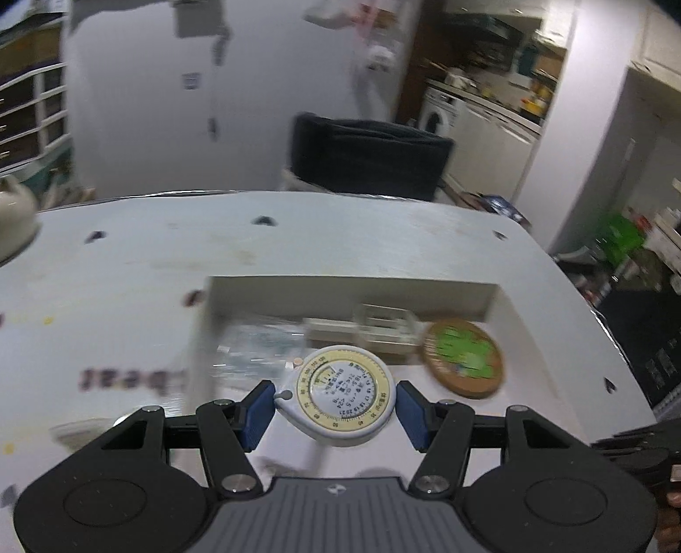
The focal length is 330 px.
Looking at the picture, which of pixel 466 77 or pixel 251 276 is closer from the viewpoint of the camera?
pixel 251 276

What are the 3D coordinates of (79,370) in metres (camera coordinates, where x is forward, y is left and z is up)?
(0.225, 0.245, -0.080)

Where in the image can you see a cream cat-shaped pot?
(7, 220)

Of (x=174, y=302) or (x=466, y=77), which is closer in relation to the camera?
(x=174, y=302)

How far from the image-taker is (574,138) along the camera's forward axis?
1267 millimetres

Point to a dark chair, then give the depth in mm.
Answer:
(367,156), 667 mm

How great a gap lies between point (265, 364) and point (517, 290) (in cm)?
37.0

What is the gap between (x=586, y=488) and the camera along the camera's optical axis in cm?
4.3

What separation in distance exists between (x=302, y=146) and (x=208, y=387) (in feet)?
1.765

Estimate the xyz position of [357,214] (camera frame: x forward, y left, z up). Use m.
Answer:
(0.507, -0.026, 0.097)

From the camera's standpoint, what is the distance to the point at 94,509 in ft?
0.120

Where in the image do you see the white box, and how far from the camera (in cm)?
(354, 288), 31.4 cm

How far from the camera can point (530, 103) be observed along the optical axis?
5.096 feet

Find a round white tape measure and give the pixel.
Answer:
[342,397]

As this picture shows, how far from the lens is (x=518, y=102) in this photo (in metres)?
2.139

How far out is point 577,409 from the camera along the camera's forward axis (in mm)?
282

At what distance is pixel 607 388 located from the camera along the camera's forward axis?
1.029ft

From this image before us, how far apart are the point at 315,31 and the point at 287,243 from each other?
81.2 cm

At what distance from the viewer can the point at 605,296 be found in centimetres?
123.2

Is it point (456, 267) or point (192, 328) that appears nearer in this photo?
point (192, 328)

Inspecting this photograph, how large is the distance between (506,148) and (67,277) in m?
2.223
